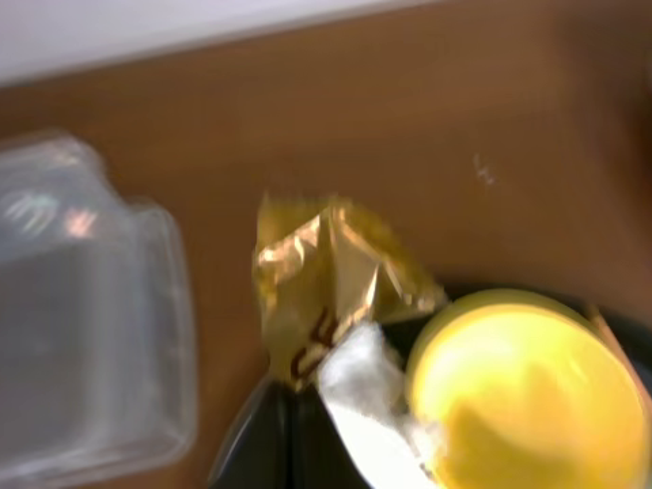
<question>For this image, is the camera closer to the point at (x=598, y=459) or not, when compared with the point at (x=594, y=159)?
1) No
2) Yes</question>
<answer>2</answer>
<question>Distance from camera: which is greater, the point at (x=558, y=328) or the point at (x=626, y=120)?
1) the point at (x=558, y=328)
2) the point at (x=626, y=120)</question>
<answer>2</answer>
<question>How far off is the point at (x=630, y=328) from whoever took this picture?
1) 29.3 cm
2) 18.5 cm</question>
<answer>1</answer>
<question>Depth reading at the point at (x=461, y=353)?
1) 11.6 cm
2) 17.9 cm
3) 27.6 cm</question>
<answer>3</answer>
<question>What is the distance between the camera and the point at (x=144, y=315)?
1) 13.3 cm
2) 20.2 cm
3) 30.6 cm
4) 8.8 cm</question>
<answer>3</answer>
